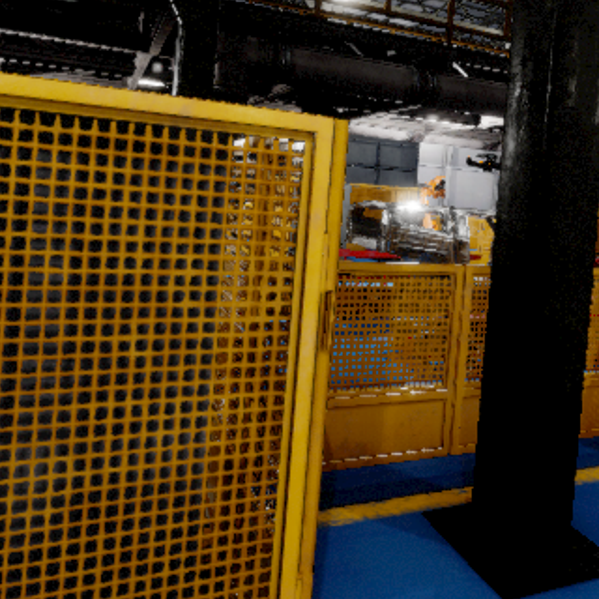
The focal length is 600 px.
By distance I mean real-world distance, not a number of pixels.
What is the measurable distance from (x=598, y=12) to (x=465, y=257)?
7113 mm

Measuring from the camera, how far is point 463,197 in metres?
37.7

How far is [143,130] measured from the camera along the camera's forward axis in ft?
6.26

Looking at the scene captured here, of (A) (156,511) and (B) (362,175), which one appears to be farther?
(B) (362,175)

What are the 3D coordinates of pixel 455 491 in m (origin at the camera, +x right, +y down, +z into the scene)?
(1.10, 1.28, 4.31)

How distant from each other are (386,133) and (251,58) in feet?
20.7

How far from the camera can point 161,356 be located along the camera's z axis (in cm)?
208

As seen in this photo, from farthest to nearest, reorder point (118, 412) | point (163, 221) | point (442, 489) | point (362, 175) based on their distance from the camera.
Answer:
point (362, 175) → point (442, 489) → point (118, 412) → point (163, 221)

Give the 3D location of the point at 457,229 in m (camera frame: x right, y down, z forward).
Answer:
(2.70, -1.22, 9.83)

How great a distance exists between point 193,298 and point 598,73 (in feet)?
8.36

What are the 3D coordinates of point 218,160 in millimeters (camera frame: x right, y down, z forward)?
(-266, -478, 1998)

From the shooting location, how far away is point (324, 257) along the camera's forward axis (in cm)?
206

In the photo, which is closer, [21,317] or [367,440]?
[21,317]

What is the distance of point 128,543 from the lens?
2181 millimetres

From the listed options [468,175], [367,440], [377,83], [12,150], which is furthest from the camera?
[468,175]

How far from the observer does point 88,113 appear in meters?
1.76

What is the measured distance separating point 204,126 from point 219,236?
0.38 m

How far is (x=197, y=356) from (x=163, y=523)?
0.59 meters

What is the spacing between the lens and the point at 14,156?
173 cm

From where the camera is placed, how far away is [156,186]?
1959mm

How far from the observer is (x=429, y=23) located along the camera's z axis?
7698 millimetres

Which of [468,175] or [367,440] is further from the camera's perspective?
[468,175]

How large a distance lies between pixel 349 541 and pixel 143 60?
599 centimetres
